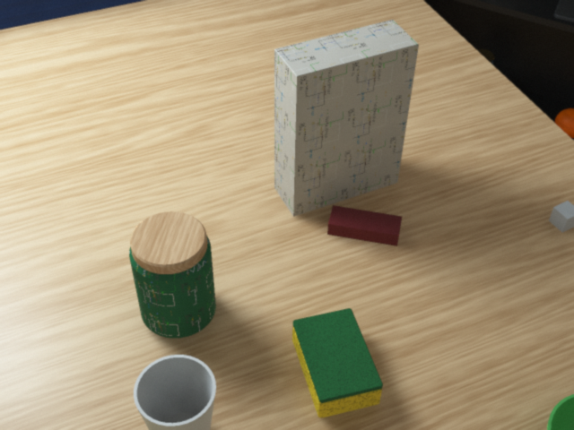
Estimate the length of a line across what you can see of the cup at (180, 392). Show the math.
True span ≈ 7.7 cm
Opposite edges: (134, 392), (214, 392)
Apparent span = 214 - 134 = 80 px
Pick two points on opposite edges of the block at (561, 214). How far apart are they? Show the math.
True span ≈ 3.3 cm
Opposite edges: (557, 205), (569, 228)
Apparent span = √((569 - 557)² + (228 - 205)²) = 26 px
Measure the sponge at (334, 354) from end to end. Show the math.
True span ≈ 10.9 cm
Opposite edges: (321, 314), (353, 410)
Apparent span = √((353 - 321)² + (410 - 314)²) = 101 px
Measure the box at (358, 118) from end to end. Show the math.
True span ≈ 16.9 cm
Opposite edges: (274, 118), (406, 118)
Apparent span = 406 - 274 = 132 px
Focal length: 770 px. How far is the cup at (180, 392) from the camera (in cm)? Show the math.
Depth = focal length × true span / apparent span = 770 × 7.7 / 80 = 74.1 cm
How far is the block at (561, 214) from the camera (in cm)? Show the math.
Depth = focal length × true span / apparent span = 770 × 3.3 / 26 = 97.7 cm
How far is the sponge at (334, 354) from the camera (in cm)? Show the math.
Depth = focal length × true span / apparent span = 770 × 10.9 / 101 = 83.1 cm
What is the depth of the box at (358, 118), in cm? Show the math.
Depth = focal length × true span / apparent span = 770 × 16.9 / 132 = 98.6 cm
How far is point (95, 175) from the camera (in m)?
1.070
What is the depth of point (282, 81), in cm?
90.6
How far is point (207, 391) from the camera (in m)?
0.764
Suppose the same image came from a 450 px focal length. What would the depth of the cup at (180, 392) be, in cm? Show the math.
Depth = focal length × true span / apparent span = 450 × 7.7 / 80 = 43.3 cm
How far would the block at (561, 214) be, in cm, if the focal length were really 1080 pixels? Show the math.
Depth = focal length × true span / apparent span = 1080 × 3.3 / 26 = 137.1 cm
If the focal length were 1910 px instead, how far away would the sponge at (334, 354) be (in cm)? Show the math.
Depth = focal length × true span / apparent span = 1910 × 10.9 / 101 = 206.1 cm
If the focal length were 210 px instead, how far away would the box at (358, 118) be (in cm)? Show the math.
Depth = focal length × true span / apparent span = 210 × 16.9 / 132 = 26.9 cm
